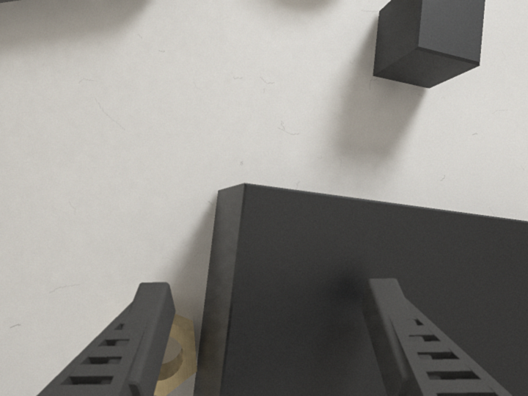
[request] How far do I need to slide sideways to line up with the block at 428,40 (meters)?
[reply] Something like 0.080 meters right.
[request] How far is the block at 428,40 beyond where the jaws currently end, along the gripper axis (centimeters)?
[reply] Looks like 10.7 centimeters.
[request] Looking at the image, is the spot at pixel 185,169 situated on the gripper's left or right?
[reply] For the spot at pixel 185,169, it's left.
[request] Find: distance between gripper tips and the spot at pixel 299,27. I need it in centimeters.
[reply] Approximately 15.4 centimeters.
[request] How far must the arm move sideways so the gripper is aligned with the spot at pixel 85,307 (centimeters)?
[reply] It's 8.8 centimeters left.
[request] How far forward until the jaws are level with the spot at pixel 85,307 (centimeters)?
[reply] Around 3.5 centimeters forward.
